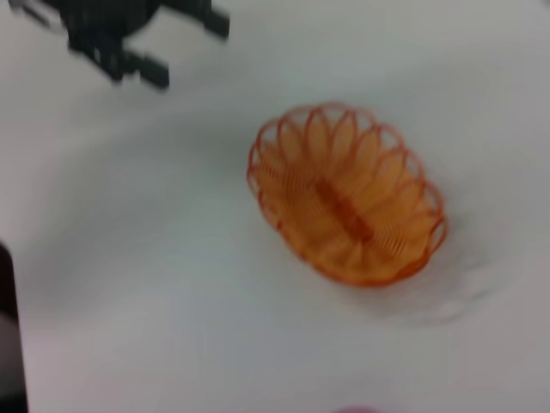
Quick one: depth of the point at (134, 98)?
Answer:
0.551 meters.
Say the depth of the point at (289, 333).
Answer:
0.379 meters.
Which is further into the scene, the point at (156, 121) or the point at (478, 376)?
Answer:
The point at (156, 121).
